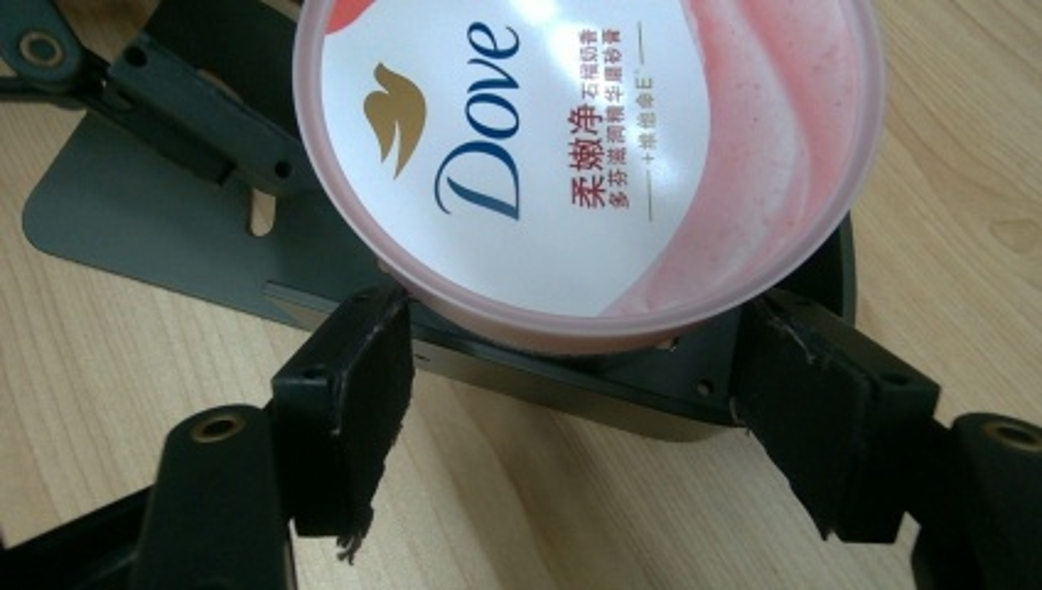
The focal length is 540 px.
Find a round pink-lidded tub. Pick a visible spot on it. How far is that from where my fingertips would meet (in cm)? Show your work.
Where the fingertips would meet: pixel (562, 325), depth ≈ 11.2 cm
Round pink-lidded tub: pixel (591, 165), depth ≈ 7.1 cm
Ahead = object depth − fingertip depth = 7.1 − 11.2 = -4.1 cm
Right of the fingertips ≈ 0.1 cm
Down from the fingertips ≈ -2.4 cm
Distance = √(ahead² + right² + down²) = √((-4.1)² + 0.1² + (-2.4)²) = 4.8 cm
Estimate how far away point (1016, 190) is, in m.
0.167
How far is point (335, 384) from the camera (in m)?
0.063
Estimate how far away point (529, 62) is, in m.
0.076
